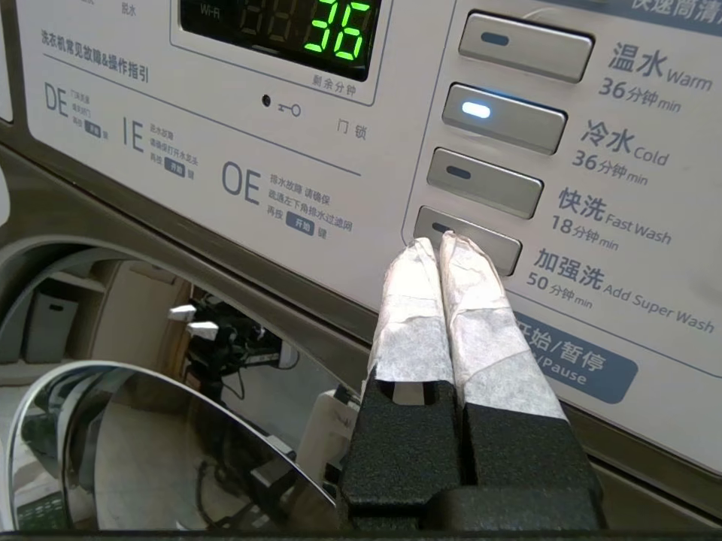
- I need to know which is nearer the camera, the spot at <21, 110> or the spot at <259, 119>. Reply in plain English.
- The spot at <259, 119> is closer.
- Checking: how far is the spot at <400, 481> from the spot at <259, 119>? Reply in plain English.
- Looks like 12.0 centimeters.
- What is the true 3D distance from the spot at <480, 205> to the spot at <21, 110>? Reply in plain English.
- Roughly 21.2 centimeters in a straight line.
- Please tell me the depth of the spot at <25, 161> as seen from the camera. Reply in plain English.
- Depth: 23.6 centimeters.
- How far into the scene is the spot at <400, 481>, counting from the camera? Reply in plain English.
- I'd estimate 6.8 centimeters.
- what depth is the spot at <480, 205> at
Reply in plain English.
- It's roughly 12.5 centimeters from the lens.
